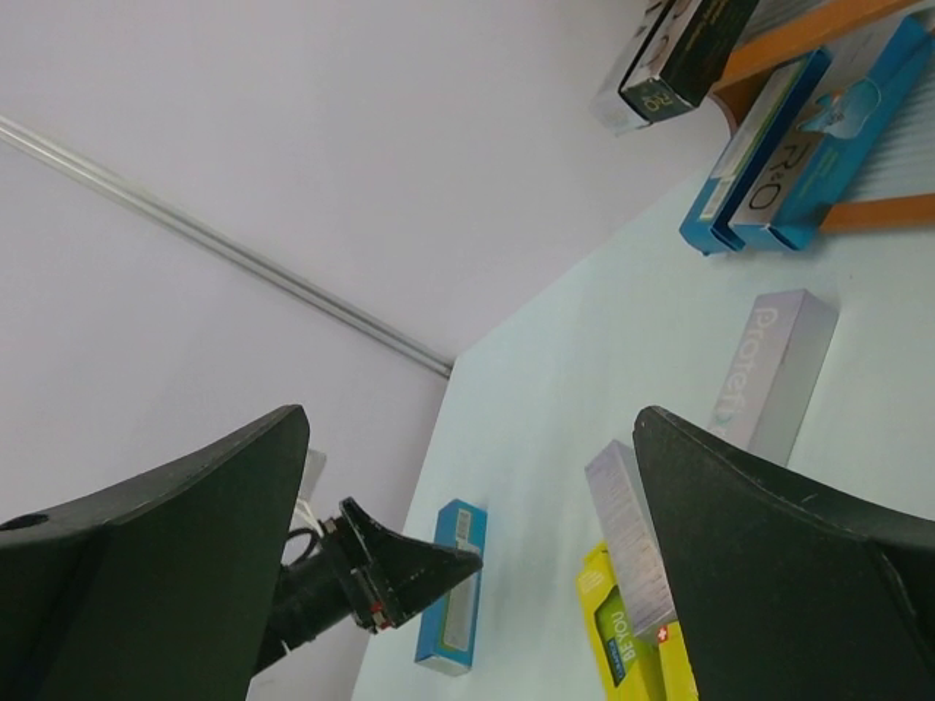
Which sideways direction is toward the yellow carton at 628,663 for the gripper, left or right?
right
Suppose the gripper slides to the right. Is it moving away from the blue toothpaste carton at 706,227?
no
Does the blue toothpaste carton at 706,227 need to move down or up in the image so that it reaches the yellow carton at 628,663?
down
